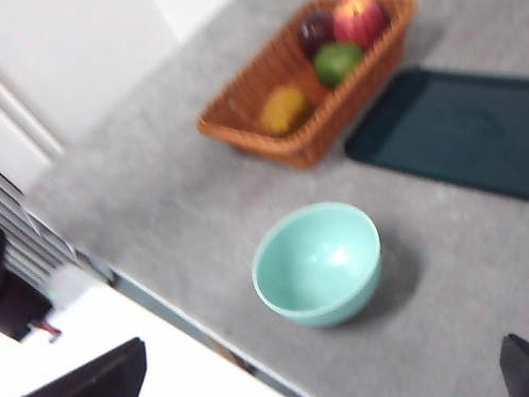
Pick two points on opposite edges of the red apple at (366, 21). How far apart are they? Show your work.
Physical size ~ 7.0 cm
Opposite edges: (334, 12), (384, 27)
Apparent size = sqrt((384 - 334)**2 + (27 - 12)**2) = 52 px
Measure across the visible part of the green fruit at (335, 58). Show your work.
Physical size ~ 5.7 cm
Opposite edges: (318, 76), (350, 44)
Apparent size = sqrt((350 - 318)**2 + (76 - 44)**2) = 45 px
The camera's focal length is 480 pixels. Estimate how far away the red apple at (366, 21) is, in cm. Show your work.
Distance = focal length * physical size / apparent size = 480 * 7.0 / 52 = 64.6 cm
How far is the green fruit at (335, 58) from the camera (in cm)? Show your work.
Distance = focal length * physical size / apparent size = 480 * 5.7 / 45 = 60.8 cm
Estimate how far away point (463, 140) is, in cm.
52.5
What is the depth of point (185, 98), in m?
0.811
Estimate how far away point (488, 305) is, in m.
0.404
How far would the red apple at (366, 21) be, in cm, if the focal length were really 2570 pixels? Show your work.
Distance = focal length * physical size / apparent size = 2570 * 7.0 / 52 = 346.0 cm
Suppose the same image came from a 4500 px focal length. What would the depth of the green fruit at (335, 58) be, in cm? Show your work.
Distance = focal length * physical size / apparent size = 4500 * 5.7 / 45 = 570.0 cm
